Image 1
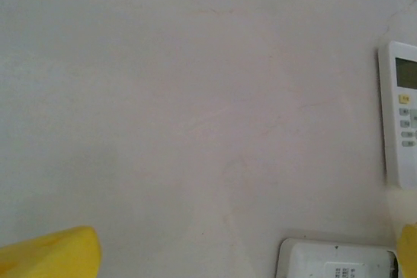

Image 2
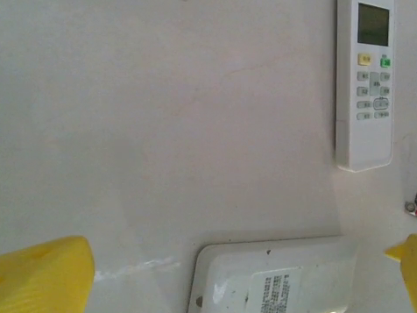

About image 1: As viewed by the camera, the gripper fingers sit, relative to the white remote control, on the left.
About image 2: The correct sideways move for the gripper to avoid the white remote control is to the left.
